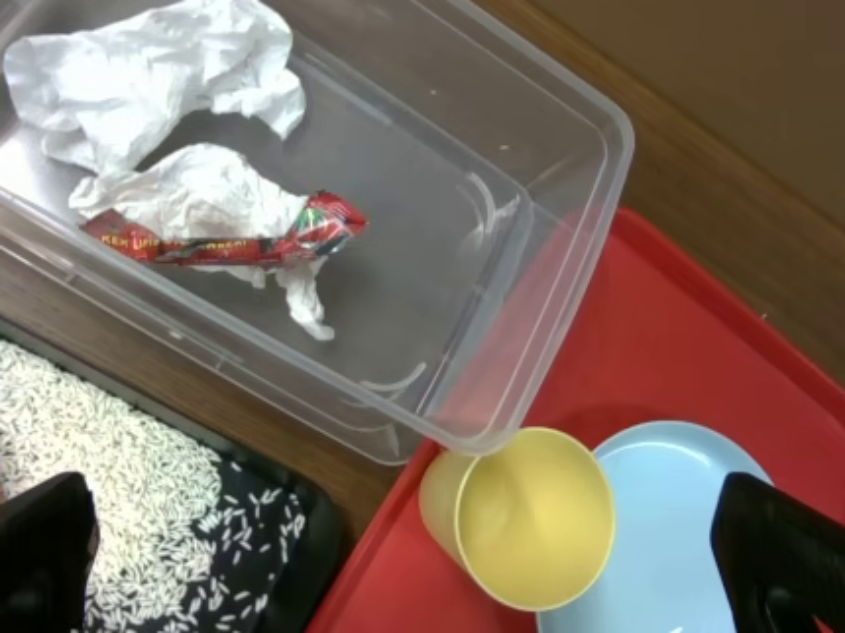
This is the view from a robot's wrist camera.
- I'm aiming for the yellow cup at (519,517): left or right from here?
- right
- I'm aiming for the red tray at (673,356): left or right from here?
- right
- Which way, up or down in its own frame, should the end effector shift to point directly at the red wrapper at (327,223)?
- down
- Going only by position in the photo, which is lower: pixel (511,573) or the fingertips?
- pixel (511,573)
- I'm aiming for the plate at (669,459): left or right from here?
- right
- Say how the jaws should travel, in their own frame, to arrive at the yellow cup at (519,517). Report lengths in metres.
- right by 0.056 metres, down by 0.176 metres and forward by 0.165 metres
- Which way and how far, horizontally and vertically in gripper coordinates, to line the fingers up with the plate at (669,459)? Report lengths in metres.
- right by 0.162 metres and down by 0.201 metres
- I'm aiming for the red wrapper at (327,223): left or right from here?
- left
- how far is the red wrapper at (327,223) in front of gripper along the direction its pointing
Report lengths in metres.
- roughly 0.213 metres
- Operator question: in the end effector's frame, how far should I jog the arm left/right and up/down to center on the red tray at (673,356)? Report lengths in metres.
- right by 0.172 metres and down by 0.155 metres
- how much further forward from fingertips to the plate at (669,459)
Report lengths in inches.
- roughly 9.3 inches
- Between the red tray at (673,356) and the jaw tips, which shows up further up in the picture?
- the red tray at (673,356)
